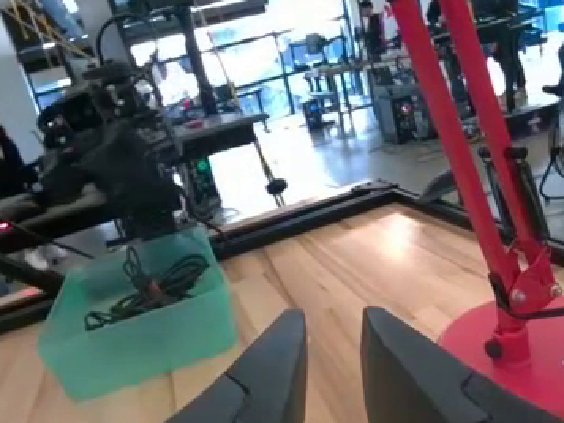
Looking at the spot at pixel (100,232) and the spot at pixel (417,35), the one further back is the spot at pixel (100,232).
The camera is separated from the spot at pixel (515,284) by 0.322 m.
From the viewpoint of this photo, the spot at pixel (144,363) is 0.480 m away.
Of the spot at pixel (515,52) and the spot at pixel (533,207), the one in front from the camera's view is the spot at pixel (533,207).
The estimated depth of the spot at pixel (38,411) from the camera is 0.479 m.
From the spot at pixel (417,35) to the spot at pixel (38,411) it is 0.463 m.
